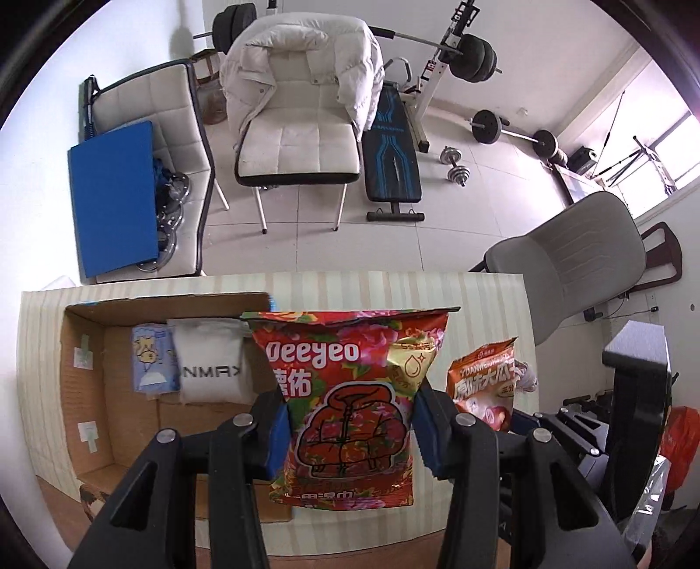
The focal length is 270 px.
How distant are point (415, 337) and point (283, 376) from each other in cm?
5.1

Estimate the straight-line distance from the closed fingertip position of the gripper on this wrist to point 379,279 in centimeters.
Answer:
27.3

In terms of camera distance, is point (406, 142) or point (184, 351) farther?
point (406, 142)

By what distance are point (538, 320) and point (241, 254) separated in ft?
3.959

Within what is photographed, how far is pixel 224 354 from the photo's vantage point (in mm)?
274

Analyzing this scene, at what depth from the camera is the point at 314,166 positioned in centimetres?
77.5

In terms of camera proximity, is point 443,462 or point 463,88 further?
point 463,88

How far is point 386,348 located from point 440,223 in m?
1.327

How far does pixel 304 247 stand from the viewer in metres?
1.125

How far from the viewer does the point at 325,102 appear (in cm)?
82.4

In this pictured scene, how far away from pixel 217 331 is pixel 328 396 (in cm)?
24.8

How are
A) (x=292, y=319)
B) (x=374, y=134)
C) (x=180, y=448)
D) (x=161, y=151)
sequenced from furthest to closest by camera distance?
(x=374, y=134) > (x=161, y=151) > (x=292, y=319) > (x=180, y=448)

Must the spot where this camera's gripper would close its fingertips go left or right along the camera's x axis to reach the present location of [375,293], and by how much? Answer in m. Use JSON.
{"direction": "right", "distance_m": 0.033}

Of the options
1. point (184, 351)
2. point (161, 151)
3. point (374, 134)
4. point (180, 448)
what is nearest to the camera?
point (180, 448)

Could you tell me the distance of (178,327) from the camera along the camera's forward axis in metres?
0.281

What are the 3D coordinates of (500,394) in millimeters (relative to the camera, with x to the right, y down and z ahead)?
(99, 65, 151)

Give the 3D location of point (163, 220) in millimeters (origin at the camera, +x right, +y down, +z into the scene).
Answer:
(-563, -228, 627)

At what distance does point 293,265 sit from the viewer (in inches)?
43.19

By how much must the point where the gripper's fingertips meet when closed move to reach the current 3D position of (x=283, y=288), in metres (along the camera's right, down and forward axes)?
(-0.097, -0.046, 0.235)

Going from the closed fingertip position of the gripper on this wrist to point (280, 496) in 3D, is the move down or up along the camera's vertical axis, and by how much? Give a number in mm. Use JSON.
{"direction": "down", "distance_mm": 58}

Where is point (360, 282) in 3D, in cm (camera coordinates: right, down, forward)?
(1.1, -2.1, 38.8)

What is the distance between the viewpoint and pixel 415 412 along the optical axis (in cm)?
9.2

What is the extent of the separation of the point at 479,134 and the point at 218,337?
2.076 meters

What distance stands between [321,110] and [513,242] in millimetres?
880

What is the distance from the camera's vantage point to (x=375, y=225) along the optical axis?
47.66 inches

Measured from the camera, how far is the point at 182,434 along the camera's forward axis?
28.3 centimetres

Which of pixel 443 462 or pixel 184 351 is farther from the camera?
pixel 184 351
